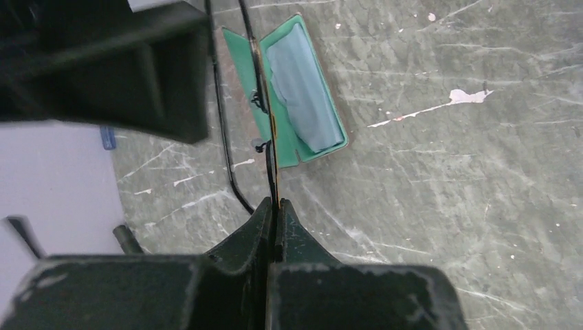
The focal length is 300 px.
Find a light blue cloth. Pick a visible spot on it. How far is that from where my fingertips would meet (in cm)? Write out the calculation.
Where the fingertips would meet: at (278, 201), depth ≈ 14.9 cm
Light blue cloth: at (296, 79), depth ≈ 35.2 cm
Forward = object depth − fingertip depth = 35.2 − 14.9 = 20.3 cm
Right of the fingertips ≈ 1.3 cm
Down from the fingertips ≈ -12.1 cm
Total distance = √(forward² + right² + down²) = √(20.3² + 1.3² + (-12.1)²) = 23.7 cm
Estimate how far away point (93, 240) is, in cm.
51.3
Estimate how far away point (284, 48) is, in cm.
35.5
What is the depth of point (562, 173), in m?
0.244
